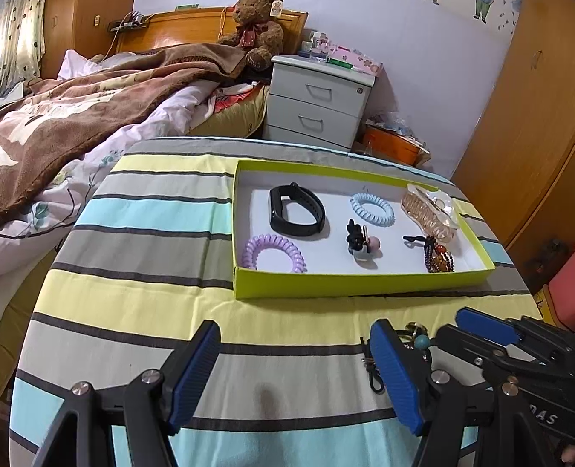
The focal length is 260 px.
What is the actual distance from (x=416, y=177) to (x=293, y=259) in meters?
0.320

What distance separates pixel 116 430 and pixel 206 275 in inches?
5.33

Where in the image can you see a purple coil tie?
(272, 254)

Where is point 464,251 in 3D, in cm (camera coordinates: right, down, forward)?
(22.3, 1.8, 27.5)

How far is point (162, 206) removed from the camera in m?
0.246

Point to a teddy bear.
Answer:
(255, 25)

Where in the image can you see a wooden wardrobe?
[554,131]

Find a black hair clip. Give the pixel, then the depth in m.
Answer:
(362, 241), 0.231 m

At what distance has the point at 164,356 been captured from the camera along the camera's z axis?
0.473 ft

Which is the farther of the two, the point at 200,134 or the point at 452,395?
the point at 200,134

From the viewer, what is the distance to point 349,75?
84.4cm

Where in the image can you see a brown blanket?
[63,119]

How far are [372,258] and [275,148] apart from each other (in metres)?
0.226

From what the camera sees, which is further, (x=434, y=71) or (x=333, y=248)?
(x=434, y=71)

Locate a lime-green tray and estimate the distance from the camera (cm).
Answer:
(357, 283), 19.0 cm

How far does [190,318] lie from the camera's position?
16.8cm

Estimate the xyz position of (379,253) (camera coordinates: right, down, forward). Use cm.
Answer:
(9.2, 1.9, 24.9)

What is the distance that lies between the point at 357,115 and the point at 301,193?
81.6 centimetres

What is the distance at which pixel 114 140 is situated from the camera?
43.7cm

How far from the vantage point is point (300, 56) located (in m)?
1.027

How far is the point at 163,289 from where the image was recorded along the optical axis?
0.180 metres

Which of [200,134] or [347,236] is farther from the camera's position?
[200,134]

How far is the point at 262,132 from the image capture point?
1.087 m
